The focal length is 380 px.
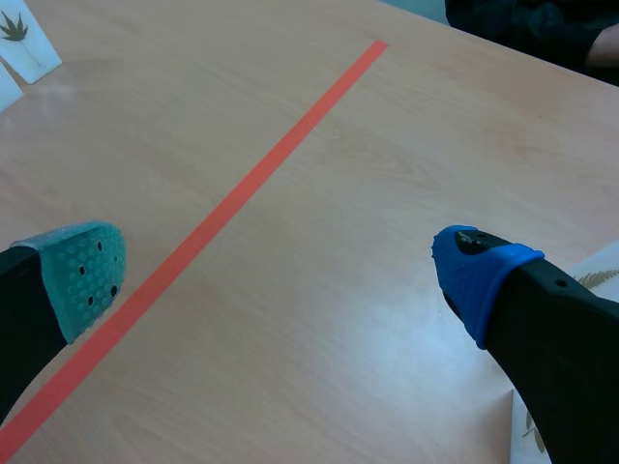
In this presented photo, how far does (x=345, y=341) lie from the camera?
0.308 meters

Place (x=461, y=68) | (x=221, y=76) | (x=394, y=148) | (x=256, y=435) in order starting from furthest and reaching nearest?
(x=461, y=68) > (x=221, y=76) > (x=394, y=148) > (x=256, y=435)

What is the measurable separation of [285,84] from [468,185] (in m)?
0.245

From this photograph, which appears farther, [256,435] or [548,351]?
[256,435]

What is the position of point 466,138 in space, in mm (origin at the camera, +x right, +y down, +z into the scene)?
(173, -105, 432)

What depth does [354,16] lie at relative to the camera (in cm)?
54.5

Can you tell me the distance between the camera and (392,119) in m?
0.441

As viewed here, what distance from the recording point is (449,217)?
376 mm

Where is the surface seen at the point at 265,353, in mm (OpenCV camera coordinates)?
(-40, 98, 299)

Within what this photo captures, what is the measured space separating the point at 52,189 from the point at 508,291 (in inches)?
16.31

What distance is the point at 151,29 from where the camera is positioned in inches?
19.84

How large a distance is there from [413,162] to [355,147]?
65 millimetres

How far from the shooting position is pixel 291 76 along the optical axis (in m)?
0.468

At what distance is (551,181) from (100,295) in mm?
446

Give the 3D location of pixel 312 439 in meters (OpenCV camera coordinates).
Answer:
(-0.002, 0.151, 0.271)

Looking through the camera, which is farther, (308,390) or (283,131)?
(283,131)

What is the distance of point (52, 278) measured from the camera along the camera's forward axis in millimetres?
85

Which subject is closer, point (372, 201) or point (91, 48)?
point (372, 201)

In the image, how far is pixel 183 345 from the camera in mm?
298

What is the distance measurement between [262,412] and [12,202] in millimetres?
307

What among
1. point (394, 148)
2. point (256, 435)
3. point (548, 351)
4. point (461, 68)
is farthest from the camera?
point (461, 68)

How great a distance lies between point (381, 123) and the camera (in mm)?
436

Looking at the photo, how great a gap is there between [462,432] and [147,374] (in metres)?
0.241
